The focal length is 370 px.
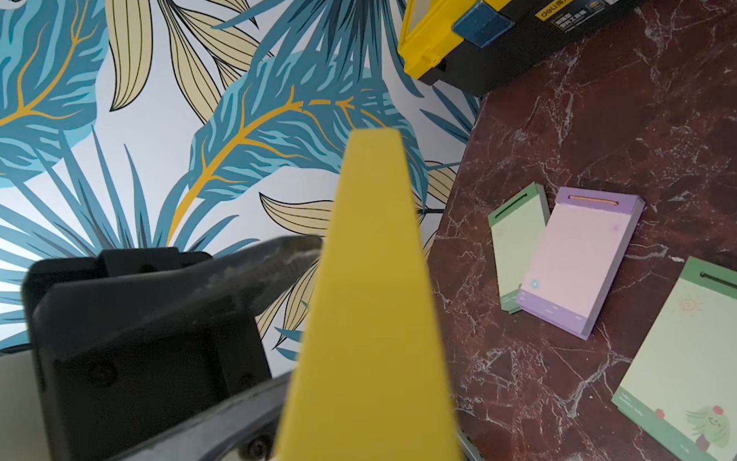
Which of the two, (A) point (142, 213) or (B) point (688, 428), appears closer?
(B) point (688, 428)

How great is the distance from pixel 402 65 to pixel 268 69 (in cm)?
24.0

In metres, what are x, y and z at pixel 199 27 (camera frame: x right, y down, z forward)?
(-0.258, -0.286, 0.599)

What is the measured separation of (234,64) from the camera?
623 millimetres

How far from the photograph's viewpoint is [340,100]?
687mm

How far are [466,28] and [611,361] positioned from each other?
42.8 centimetres

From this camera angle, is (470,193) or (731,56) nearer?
(731,56)

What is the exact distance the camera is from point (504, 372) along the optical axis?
48.6 cm

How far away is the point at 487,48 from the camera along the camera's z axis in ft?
1.845

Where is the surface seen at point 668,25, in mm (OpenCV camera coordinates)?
(325, -205, 410)

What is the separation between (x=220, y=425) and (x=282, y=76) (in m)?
0.639

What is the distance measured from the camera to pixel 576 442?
37.4cm

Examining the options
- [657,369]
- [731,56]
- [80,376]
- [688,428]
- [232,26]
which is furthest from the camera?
[232,26]

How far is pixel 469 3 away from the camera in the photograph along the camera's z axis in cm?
49.7

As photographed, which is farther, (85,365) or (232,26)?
(232,26)

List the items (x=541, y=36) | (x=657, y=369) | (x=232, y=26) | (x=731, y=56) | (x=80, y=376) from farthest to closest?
(x=232, y=26) > (x=541, y=36) > (x=731, y=56) > (x=657, y=369) > (x=80, y=376)

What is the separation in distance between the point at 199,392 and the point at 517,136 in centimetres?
57.6

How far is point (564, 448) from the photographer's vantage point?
1.256 ft

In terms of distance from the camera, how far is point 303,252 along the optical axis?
0.329 ft

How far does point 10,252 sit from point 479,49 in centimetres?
76.8

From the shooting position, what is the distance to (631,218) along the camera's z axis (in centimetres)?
37.3

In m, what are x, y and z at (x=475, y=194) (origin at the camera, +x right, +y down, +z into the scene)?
(0.187, -0.057, 0.651)

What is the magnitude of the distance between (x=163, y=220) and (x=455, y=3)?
54.3cm
